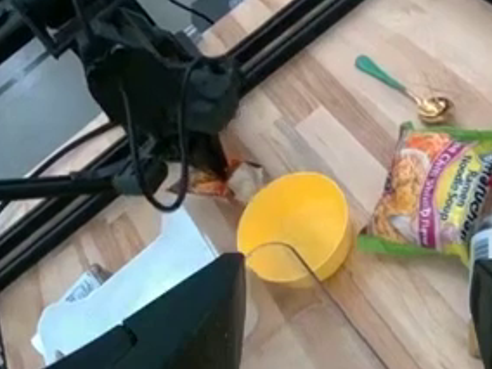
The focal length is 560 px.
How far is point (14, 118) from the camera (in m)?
2.565
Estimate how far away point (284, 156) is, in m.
0.668
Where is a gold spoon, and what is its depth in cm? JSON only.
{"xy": [433, 106], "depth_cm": 60.1}
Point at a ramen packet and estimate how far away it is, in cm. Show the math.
Position in the image: (449, 158)
Edges: (411, 253), (459, 128)
Apparent size = sqrt((459 - 411)**2 + (253 - 128)**2) = 134 px
Real size ~ 13.2 cm
Distance = focal length * real size / apparent size = 560 * 13.2 / 134 = 55.2 cm
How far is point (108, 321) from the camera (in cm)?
59.1
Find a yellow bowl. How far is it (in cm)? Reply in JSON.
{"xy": [298, 213], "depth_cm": 58.1}
